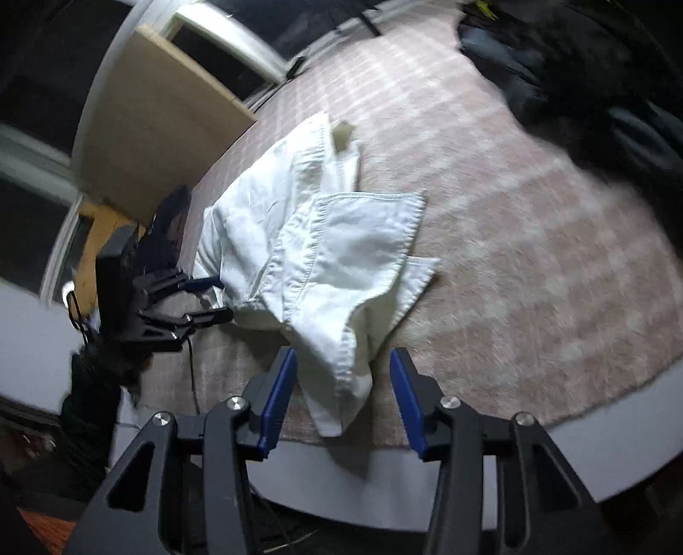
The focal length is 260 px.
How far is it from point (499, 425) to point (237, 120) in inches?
24.02

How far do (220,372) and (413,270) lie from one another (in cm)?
22.4

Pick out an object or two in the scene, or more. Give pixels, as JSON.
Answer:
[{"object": "garment", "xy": [333, 265]}, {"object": "bench", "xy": [619, 444]}]

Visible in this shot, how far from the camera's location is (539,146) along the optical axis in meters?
0.120

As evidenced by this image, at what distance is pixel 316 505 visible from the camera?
0.458 feet

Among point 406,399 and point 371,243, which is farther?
point 371,243

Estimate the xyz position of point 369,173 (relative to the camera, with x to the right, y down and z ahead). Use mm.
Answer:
(24, -95, 202)

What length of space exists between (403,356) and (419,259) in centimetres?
7.0

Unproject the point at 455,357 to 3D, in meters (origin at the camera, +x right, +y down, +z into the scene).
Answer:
(0.061, 0.037, 0.126)

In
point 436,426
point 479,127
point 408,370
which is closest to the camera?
point 436,426

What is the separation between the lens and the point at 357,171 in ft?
0.690

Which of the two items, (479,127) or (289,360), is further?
(479,127)

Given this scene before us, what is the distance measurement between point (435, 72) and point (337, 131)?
0.418 ft

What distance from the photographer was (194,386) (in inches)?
11.15

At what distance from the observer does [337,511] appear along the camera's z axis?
0.130 m

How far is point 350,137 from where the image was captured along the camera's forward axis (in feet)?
0.761

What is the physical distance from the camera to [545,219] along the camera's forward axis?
4.39 inches

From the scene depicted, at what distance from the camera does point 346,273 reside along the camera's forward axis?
0.577 ft
